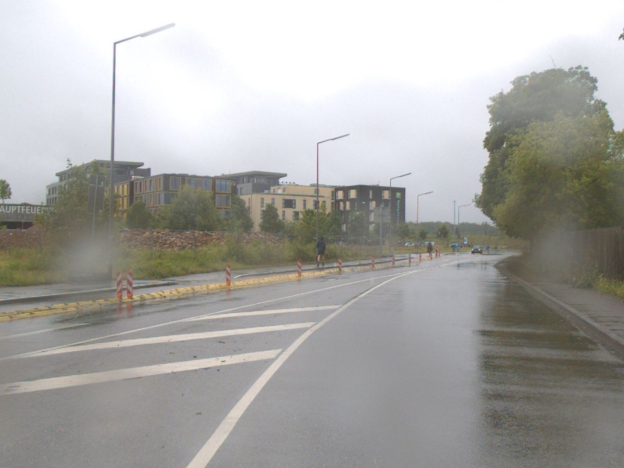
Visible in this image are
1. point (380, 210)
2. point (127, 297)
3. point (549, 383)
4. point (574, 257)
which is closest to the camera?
point (549, 383)

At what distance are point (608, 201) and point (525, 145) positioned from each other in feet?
21.9

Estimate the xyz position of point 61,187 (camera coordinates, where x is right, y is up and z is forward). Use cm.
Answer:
(-1307, 231, 3899)

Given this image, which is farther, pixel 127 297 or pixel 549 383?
pixel 127 297

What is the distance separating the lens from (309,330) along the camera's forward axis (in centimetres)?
1222

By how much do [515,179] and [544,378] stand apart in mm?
31729

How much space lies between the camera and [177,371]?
8.41 metres

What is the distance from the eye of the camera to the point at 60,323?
18473 mm

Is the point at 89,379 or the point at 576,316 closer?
the point at 89,379

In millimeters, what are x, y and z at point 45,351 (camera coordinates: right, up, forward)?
(-3457, -1462, 9720)

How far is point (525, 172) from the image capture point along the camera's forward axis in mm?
38147

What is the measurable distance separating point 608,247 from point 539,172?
49.4ft

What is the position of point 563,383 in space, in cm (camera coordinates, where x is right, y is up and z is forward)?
(284, -161, 799)

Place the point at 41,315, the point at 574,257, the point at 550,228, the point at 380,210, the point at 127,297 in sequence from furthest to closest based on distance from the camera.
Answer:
the point at 380,210
the point at 550,228
the point at 574,257
the point at 127,297
the point at 41,315

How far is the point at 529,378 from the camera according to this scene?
8.31 m

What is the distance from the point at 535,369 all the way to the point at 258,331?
15.9ft

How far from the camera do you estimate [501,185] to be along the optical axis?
149 ft

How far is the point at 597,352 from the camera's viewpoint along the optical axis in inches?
411

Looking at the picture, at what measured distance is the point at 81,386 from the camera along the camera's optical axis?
7478 millimetres

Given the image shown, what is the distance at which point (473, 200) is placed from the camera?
50366mm

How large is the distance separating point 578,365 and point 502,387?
216 cm

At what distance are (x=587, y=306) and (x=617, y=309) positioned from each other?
125cm

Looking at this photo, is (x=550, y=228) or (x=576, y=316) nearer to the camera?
(x=576, y=316)
